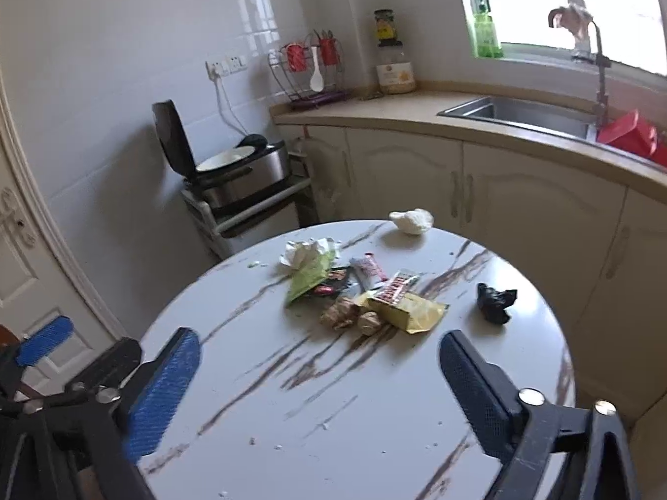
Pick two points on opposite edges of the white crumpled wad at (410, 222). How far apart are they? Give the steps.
Actual size: about 6.6 cm
Endpoints: (394, 225), (434, 220)
Apparent size = sqrt((434 - 394)^2 + (225 - 220)^2) = 40 px
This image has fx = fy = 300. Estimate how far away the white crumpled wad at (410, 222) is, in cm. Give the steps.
Depth = focal length * actual size / apparent size = 300 * 6.6 / 40 = 49.5 cm
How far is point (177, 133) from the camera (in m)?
0.85
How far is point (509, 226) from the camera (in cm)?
66.1
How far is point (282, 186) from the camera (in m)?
1.12
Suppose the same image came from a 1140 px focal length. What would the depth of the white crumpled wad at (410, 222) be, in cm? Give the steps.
Depth = focal length * actual size / apparent size = 1140 * 6.6 / 40 = 188.1 cm
